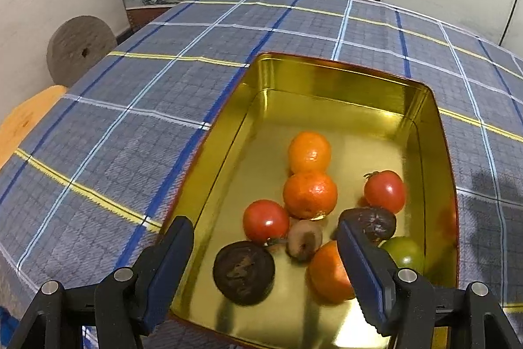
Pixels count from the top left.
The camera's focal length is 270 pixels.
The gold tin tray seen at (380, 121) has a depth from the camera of 26 centimetres.
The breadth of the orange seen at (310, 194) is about 4 centimetres.
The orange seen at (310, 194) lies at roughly 17 centimetres from the camera.
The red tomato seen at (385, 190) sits 18 centimetres from the camera.
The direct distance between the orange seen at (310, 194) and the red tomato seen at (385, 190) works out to 6 centimetres.
